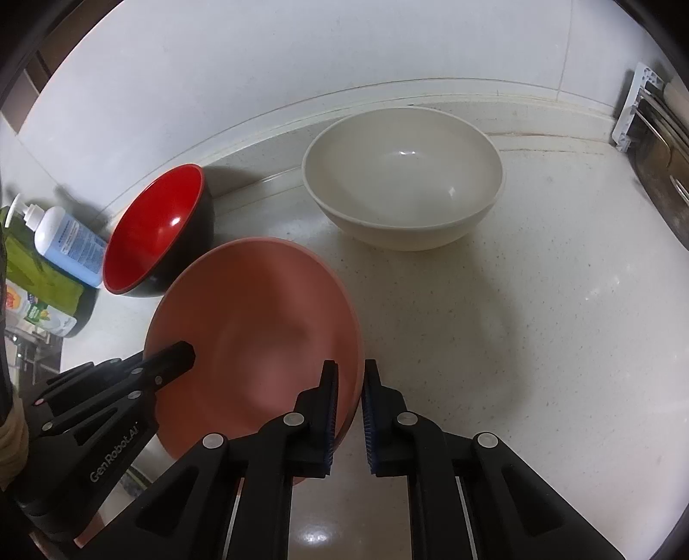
Is it the salmon-pink bowl seen at (259, 310) or the cream bowl seen at (404, 172) that's closer to the camera?
Answer:
the salmon-pink bowl
Which one's further back, pixel (407, 182) or pixel (364, 283)?
Answer:
pixel (407, 182)
Pixel (183, 365) is it farther from camera than pixel (482, 505)?
Answer:
yes
Pick the nearer of pixel (169, 403) and pixel (181, 212).
Answer:
pixel (169, 403)
Give the depth of pixel (318, 509) relative to the camera. (Unit: mm)
Answer:
119 mm
